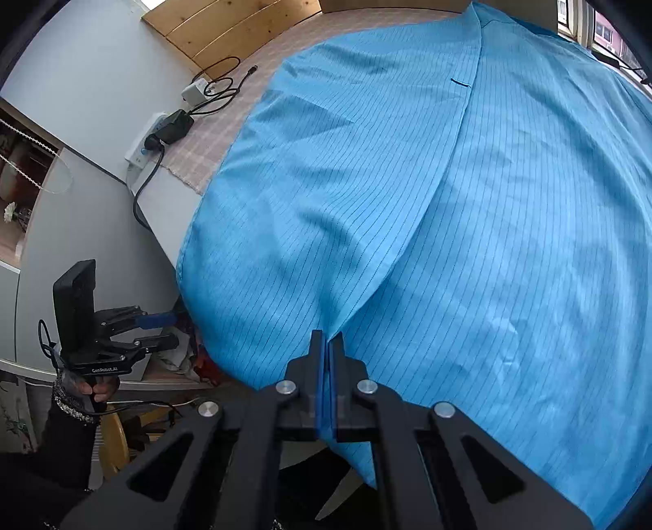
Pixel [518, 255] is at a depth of 0.117 m.
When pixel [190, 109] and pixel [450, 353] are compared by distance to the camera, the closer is pixel [450, 353].
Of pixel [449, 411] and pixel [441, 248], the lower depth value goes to pixel [449, 411].
